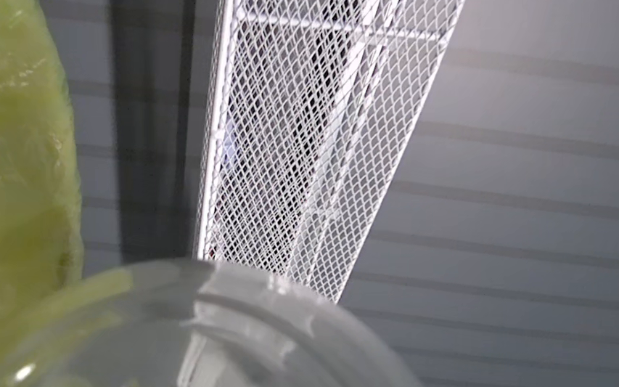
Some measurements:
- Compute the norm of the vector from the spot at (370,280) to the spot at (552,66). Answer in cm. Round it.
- 24cm
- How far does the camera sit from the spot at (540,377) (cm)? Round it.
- 68cm
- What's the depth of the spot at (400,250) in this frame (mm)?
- 518mm
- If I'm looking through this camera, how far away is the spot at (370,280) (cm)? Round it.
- 54cm
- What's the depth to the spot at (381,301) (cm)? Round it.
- 56cm
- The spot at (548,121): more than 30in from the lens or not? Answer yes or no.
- no
